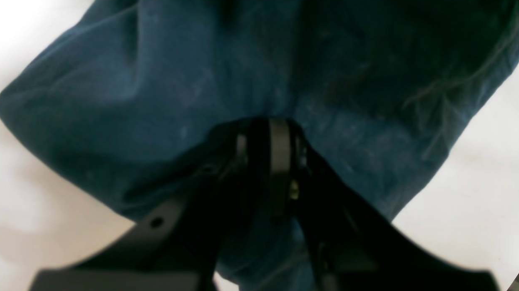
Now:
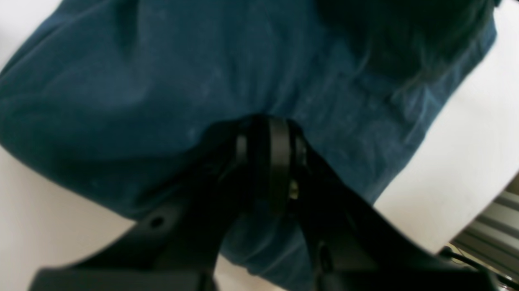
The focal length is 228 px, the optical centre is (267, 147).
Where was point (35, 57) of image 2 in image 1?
moved
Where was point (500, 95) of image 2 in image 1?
out of view
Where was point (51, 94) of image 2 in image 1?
moved
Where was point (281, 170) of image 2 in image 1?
moved
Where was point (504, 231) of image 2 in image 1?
out of view
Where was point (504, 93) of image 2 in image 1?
out of view
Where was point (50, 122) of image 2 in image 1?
moved
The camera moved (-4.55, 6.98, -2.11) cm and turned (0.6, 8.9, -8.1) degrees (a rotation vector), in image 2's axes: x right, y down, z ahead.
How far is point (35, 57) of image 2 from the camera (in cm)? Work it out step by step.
Same point in image 1: it moved, so can't triangulate
Estimated depth ≈ 8.3 cm
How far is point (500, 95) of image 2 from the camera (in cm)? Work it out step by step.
Same point in image 1: out of view, so can't triangulate
Estimated depth ≈ 16.5 cm
